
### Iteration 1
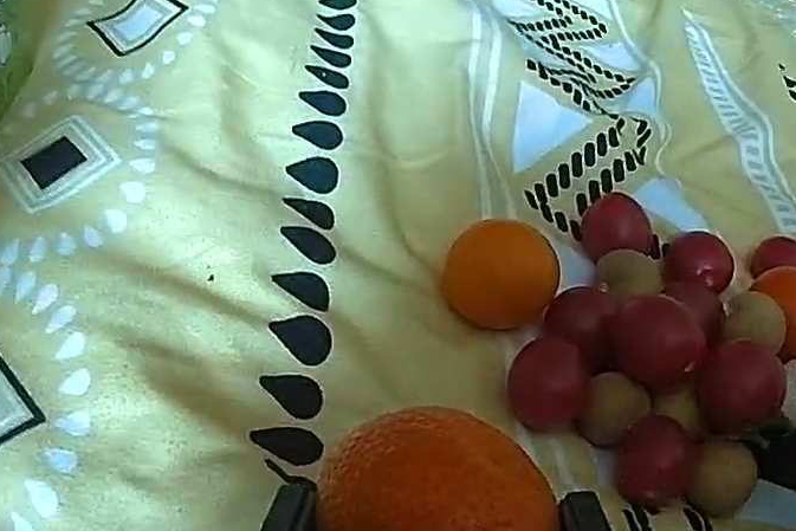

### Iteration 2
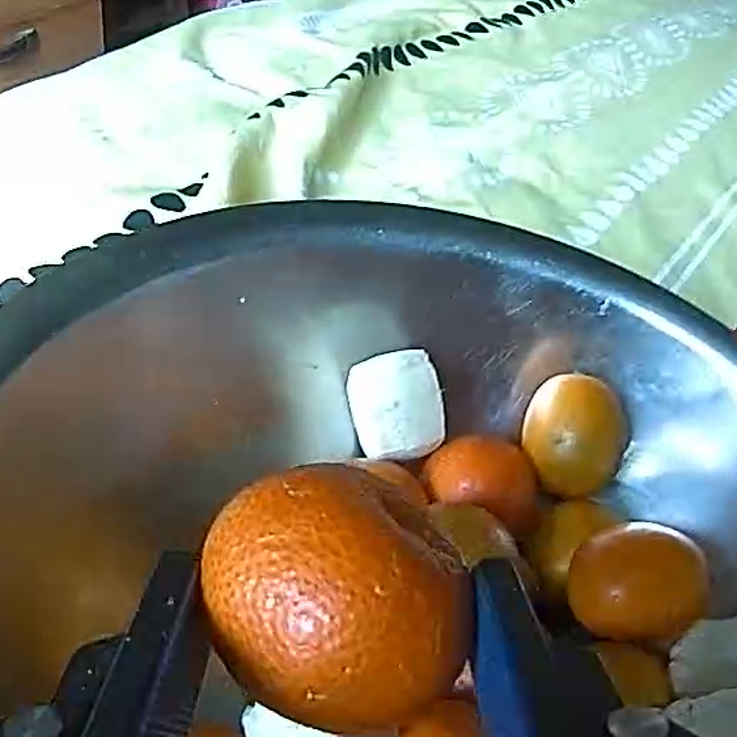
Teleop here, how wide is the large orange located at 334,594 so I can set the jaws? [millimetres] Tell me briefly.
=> About 34mm, judging by the image.
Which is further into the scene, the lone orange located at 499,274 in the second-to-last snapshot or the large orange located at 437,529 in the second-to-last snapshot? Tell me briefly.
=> Looks like the lone orange.
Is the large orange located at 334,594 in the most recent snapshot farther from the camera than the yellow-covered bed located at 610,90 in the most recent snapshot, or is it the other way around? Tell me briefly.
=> It would be the yellow-covered bed.
